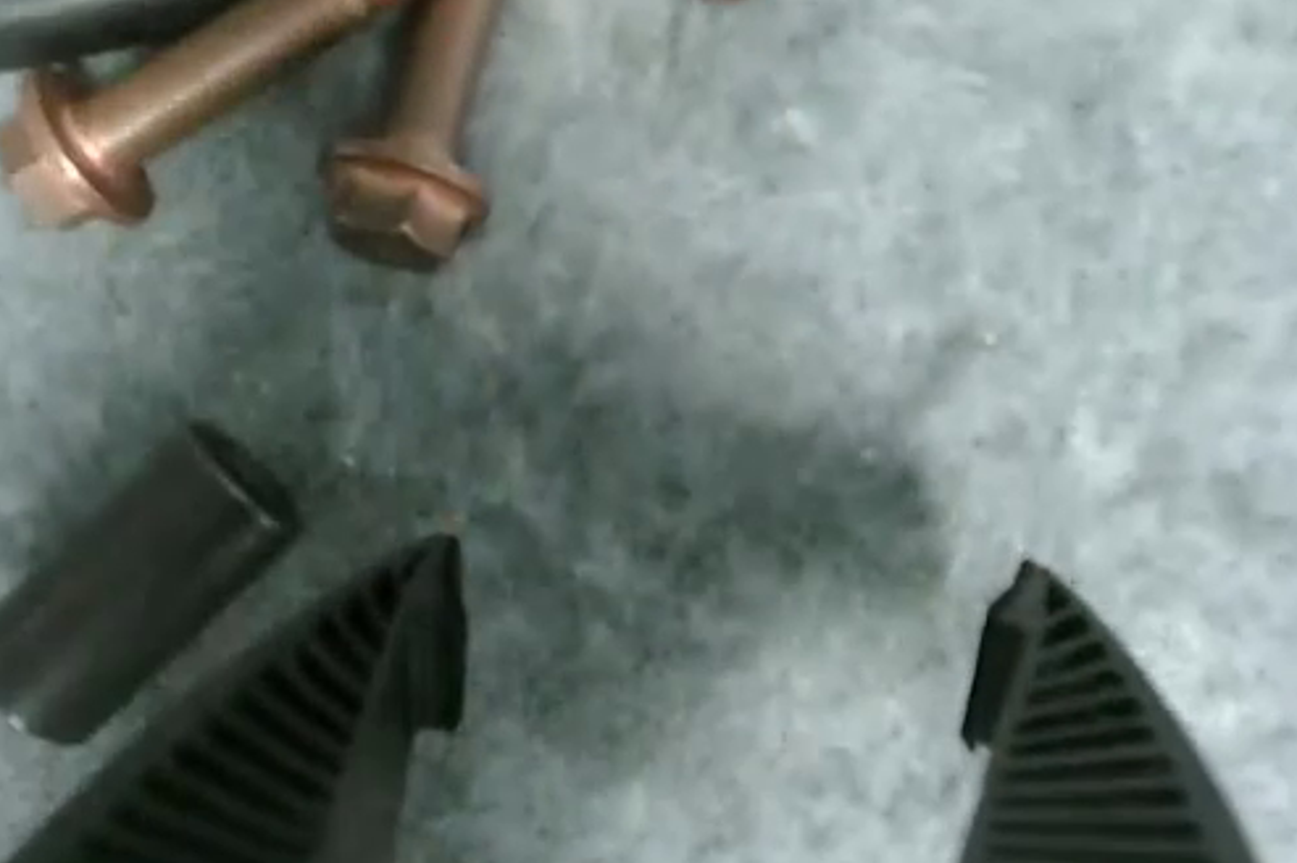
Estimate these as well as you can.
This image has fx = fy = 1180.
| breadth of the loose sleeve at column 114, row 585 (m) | 0.017 |
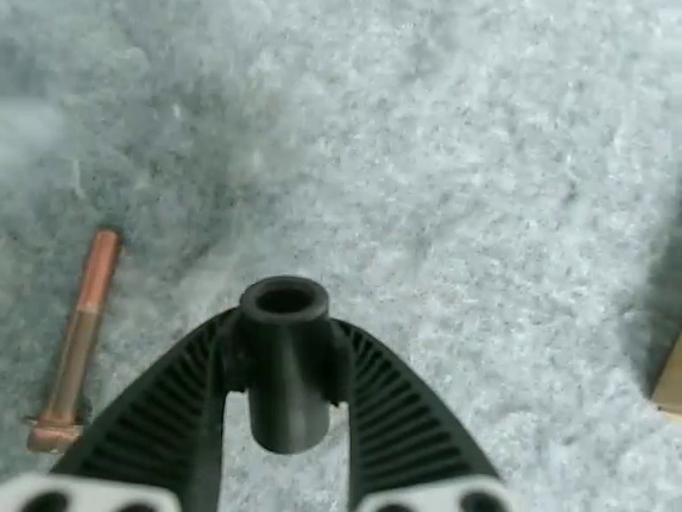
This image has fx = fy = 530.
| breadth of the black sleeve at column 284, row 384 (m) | 0.024 |
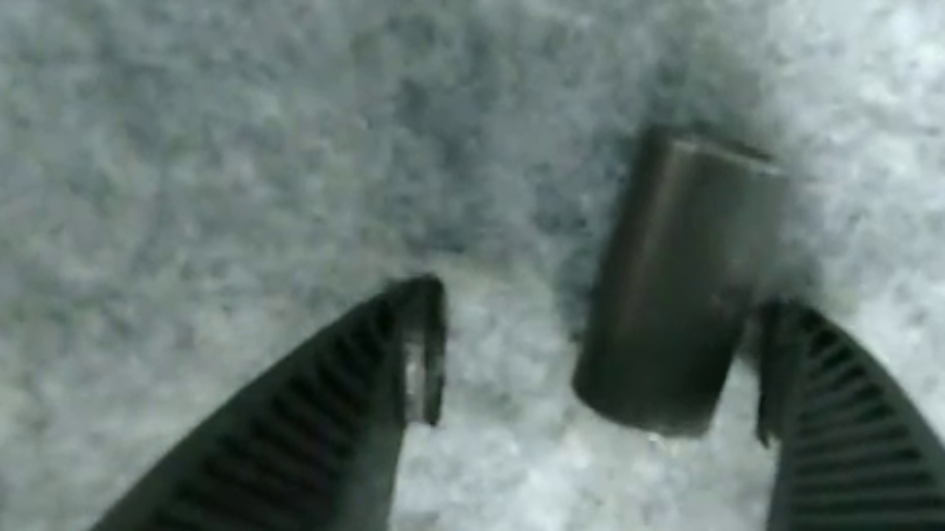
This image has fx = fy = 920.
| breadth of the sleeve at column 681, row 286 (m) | 0.017 |
